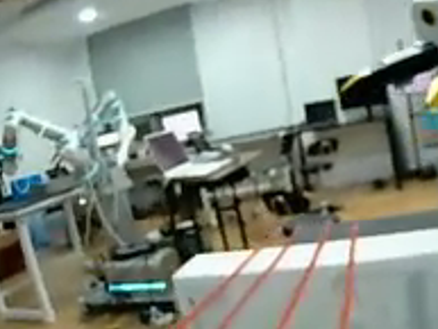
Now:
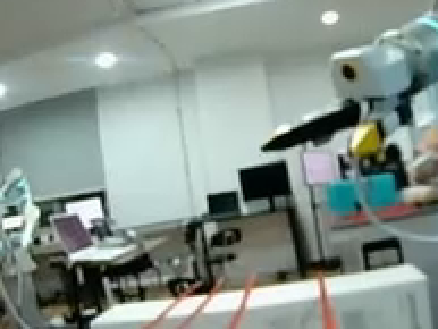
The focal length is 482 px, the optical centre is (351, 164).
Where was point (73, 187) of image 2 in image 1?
[170, 100]
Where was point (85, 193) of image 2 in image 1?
[181, 106]
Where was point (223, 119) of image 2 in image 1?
[319, 29]
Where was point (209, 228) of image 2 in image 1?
[307, 137]
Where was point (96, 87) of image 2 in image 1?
[189, 3]
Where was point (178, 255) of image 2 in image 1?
[274, 165]
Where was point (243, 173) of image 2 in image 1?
[341, 82]
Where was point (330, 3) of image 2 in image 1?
out of view
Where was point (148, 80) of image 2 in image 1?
out of view
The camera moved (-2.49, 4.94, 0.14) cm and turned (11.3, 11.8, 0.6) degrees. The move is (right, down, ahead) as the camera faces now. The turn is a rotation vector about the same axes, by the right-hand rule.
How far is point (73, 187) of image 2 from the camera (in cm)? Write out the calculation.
In image 1: (170, 100)
Lens distortion: too large to triangulate
Depth by eye ≈ 509.8 cm
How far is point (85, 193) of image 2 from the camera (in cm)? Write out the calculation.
In image 1: (181, 106)
Lens distortion: too large to triangulate
Depth by eye ≈ 510.4 cm
